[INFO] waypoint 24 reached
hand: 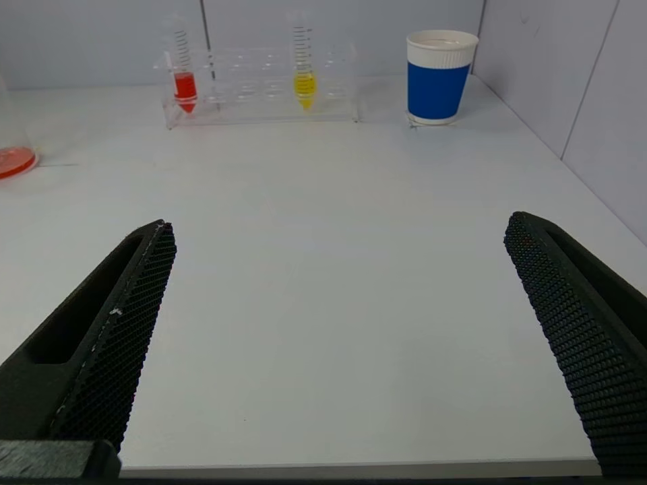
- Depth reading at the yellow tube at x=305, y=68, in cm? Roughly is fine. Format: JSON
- {"result_cm": 54}
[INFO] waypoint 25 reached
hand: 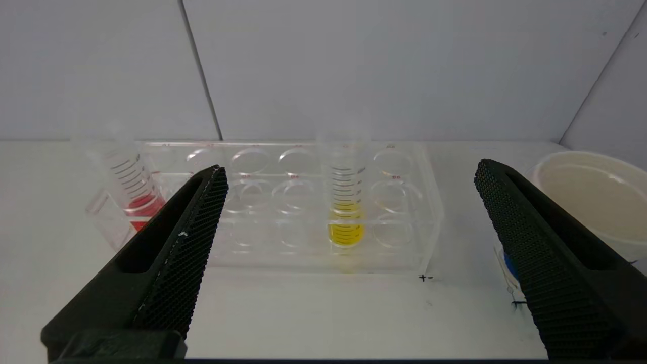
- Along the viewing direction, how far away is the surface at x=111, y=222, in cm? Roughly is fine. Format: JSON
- {"result_cm": 30}
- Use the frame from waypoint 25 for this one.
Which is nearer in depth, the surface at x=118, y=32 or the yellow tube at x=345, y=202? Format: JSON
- {"result": "yellow tube at x=345, y=202"}
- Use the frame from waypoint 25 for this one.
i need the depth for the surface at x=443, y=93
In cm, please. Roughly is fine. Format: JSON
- {"result_cm": 34}
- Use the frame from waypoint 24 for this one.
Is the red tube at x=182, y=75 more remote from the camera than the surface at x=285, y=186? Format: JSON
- {"result": true}
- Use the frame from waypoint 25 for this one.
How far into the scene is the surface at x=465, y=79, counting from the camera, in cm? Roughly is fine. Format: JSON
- {"result_cm": 33}
